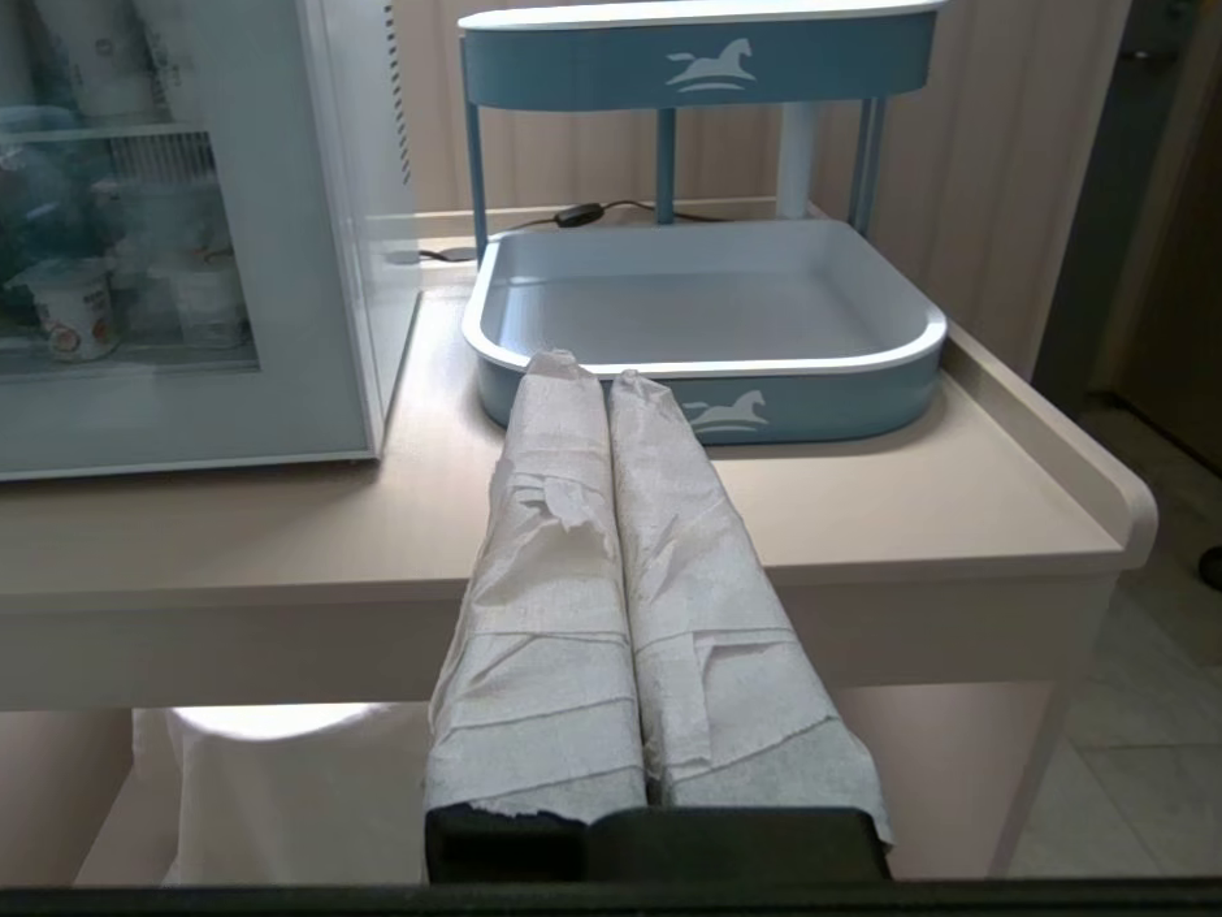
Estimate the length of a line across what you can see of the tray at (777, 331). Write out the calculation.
Actual size ≈ 33.0 cm
Edge pixels: (467, 341), (947, 326)
Size in the image = √((947 - 467)² + (341 - 326)²) = 480 px
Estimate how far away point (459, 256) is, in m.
0.931
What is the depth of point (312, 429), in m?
0.534
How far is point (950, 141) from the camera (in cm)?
99.9
